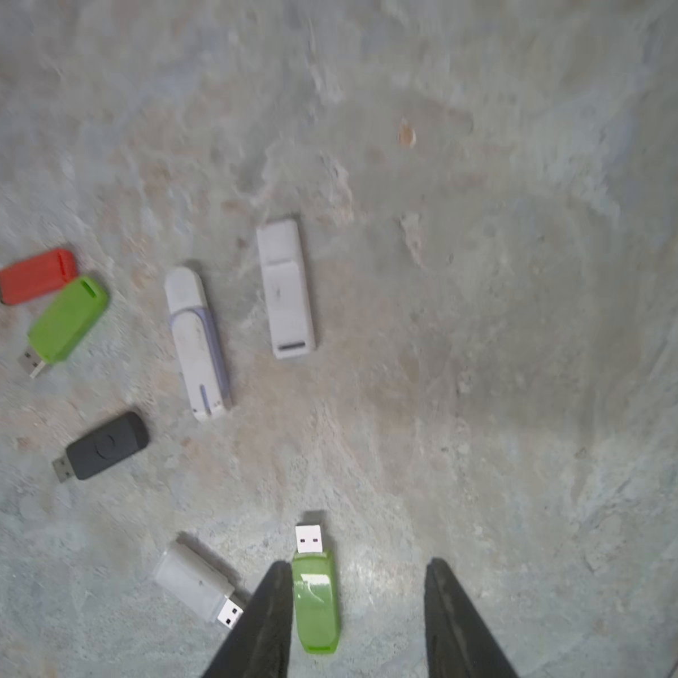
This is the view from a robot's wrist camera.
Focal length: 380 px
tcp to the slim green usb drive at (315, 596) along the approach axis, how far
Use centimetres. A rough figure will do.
5cm
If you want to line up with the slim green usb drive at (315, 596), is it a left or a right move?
left
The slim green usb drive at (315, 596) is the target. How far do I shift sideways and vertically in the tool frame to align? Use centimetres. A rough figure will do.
2cm left / 9cm down
